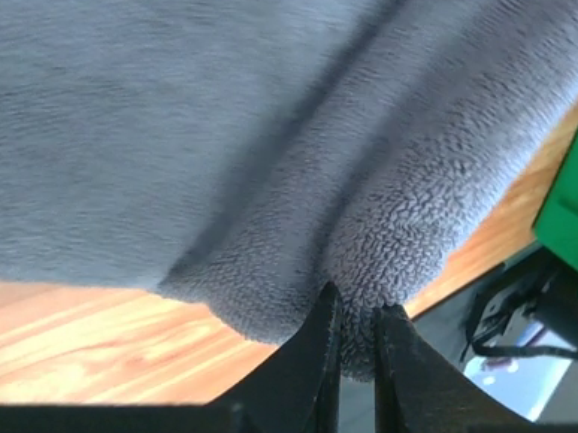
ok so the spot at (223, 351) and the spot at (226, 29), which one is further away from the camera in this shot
My answer is the spot at (223, 351).
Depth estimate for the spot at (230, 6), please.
About 14 cm from the camera.
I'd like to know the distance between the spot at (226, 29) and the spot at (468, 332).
Just about 31 cm.
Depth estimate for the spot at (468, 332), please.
39 cm or so.
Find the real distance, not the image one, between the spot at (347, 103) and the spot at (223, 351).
The distance is about 11 cm.
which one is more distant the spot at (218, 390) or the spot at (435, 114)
The spot at (218, 390) is more distant.
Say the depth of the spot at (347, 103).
Looks like 16 cm.
